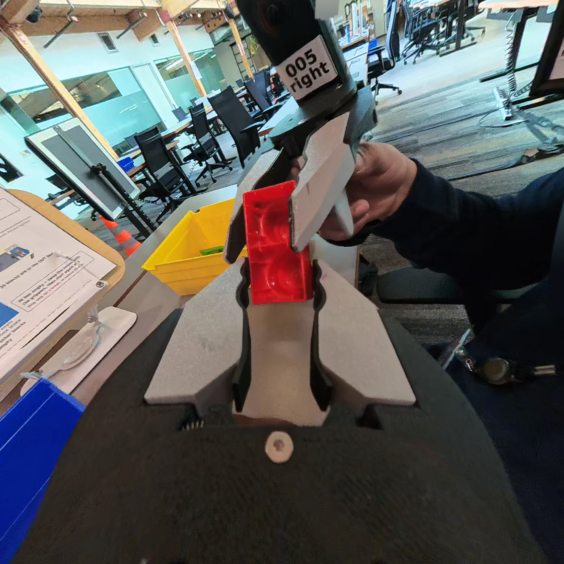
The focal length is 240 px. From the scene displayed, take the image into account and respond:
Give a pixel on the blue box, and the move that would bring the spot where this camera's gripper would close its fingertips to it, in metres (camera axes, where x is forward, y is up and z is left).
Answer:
(30, 442), offset (0.158, -0.225, 0.330)

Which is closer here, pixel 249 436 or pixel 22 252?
pixel 249 436

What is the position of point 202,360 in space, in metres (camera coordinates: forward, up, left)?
(0.073, -0.024, 0.024)

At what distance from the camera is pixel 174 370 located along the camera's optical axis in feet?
0.228

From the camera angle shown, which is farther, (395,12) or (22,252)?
(395,12)

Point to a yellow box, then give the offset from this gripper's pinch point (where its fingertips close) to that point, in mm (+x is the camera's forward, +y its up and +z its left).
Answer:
(179, 262), offset (273, 20, 183)

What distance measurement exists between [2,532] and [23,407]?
0.480 feet

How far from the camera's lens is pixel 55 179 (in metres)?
4.167

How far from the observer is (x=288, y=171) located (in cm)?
17.5

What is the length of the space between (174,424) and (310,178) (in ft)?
0.368

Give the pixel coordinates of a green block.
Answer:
[212,251]

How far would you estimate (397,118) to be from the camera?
9.824 ft

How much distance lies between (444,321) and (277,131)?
1165mm

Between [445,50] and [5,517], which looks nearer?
[5,517]

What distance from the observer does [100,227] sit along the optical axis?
4.483 m

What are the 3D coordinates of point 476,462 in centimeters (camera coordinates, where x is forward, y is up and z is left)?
(5.1, -3.9, -4.2)

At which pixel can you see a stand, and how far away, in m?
(46, 274), 0.404 m

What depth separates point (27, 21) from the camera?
4264 millimetres

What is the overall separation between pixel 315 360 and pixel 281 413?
246mm

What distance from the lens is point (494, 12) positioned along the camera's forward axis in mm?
2246

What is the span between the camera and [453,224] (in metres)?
0.265
